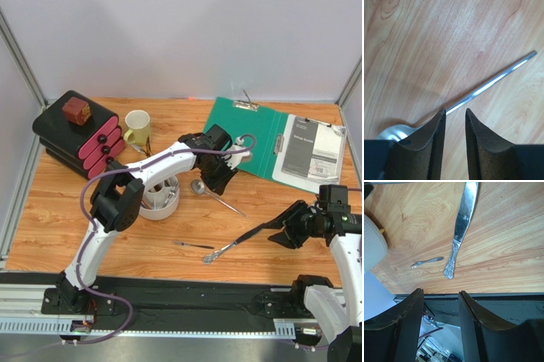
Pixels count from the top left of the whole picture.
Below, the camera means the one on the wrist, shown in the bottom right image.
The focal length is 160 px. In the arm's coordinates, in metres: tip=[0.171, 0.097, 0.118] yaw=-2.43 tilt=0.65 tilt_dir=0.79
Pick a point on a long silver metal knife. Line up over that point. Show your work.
Long silver metal knife: at (465, 208)
Spot straight below the gripper: (493, 228)
Gap right in the picture ≈ -0.039 m
Gap up in the picture ≈ 0.016 m
Picture right, in the arm's axes = (cos(yaw), sin(yaw)) = (cos(-2.43), sin(-2.43)) = (-0.757, -0.653)
Picture up, in the arm's axes = (-sin(yaw), cos(yaw)) = (0.653, -0.757)
Move = gap right · picture right + gap up · picture up = -0.039 · (-0.757, -0.653) + 0.016 · (0.653, -0.757) = (0.040, 0.013) m
Goal = tip + move = (0.171, 0.097) + (0.040, 0.013) = (0.211, 0.110) m
Length of the move = √(0.040² + 0.013²) = 0.042 m
Already lined up (within 0.02 m)? 0.042 ≥ 0.02, so no
